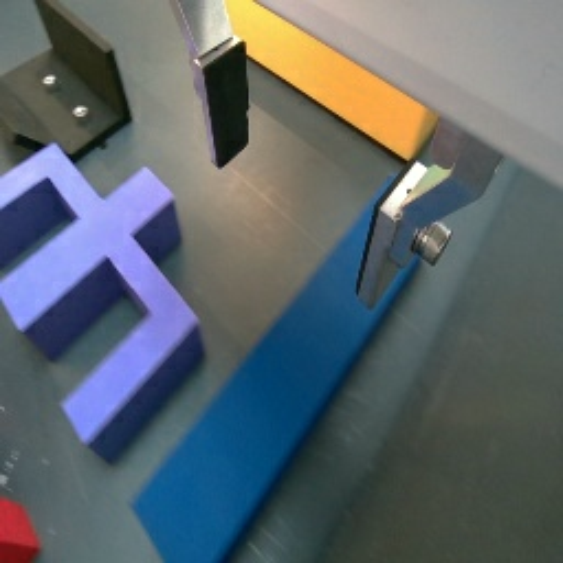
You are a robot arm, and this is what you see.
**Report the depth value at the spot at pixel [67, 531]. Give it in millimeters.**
163 mm

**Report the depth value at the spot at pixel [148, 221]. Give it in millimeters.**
210 mm

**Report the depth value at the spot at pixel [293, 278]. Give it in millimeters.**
229 mm

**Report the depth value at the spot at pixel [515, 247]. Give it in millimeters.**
209 mm

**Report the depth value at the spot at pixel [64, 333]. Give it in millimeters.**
197 mm

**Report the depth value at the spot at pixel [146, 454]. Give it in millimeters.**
179 mm

